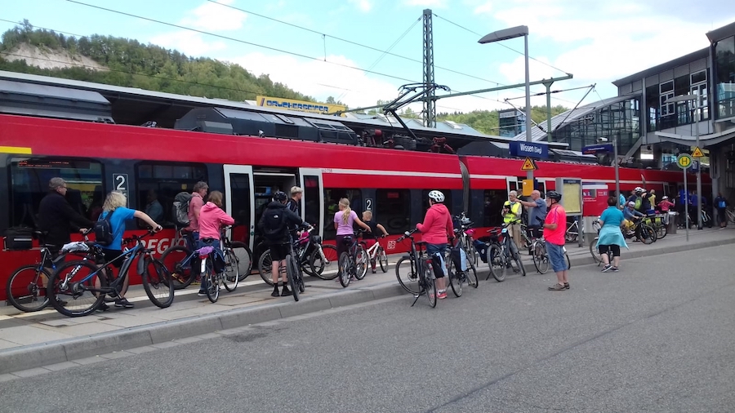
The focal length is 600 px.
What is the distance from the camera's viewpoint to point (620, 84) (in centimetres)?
4094

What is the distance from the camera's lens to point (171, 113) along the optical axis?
43.4 ft

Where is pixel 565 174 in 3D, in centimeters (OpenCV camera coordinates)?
(743, -121, 2236)

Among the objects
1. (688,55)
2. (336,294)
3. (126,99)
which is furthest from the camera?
(688,55)

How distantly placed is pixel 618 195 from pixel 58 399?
1830cm

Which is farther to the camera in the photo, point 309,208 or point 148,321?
point 309,208

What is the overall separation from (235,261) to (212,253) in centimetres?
114

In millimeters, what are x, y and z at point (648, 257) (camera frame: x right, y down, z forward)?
(7545, 1373, 16031)

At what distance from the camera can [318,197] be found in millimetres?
13078

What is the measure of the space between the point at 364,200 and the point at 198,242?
576 centimetres

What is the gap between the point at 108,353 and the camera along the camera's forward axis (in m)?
6.41

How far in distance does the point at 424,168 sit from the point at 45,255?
10443 millimetres

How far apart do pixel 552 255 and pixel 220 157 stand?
6222mm

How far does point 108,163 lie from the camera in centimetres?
941

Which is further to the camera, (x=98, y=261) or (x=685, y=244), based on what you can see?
(x=685, y=244)

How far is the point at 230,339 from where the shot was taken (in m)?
6.95

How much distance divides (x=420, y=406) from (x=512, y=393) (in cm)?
79

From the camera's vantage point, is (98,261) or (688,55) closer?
(98,261)

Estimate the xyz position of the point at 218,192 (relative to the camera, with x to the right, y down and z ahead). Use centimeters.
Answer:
(-240, -23, 959)

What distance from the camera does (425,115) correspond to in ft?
91.9

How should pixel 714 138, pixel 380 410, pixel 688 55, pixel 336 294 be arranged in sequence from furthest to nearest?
pixel 688 55
pixel 714 138
pixel 336 294
pixel 380 410

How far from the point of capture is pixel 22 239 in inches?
312

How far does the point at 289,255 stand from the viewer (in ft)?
30.1
